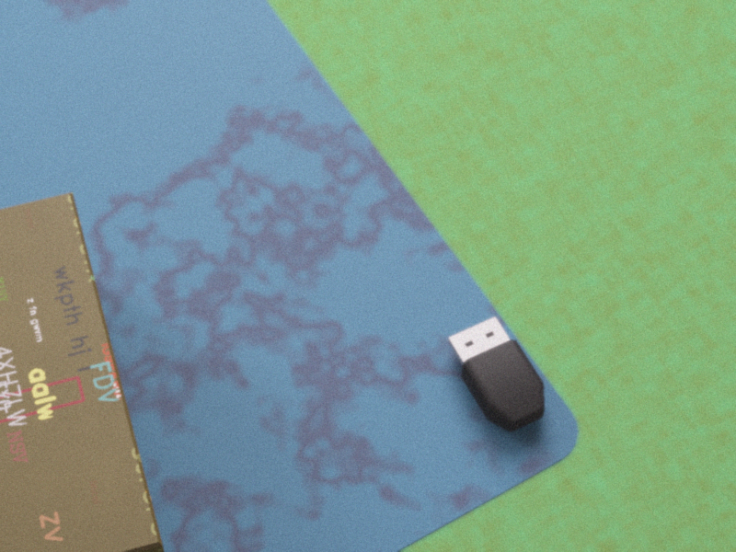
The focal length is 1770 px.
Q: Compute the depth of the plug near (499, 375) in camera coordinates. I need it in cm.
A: About 45.6 centimetres from the camera.
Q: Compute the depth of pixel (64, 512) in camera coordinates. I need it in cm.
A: About 39.8 centimetres from the camera.
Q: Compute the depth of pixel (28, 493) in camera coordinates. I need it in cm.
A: About 40.0 centimetres from the camera.
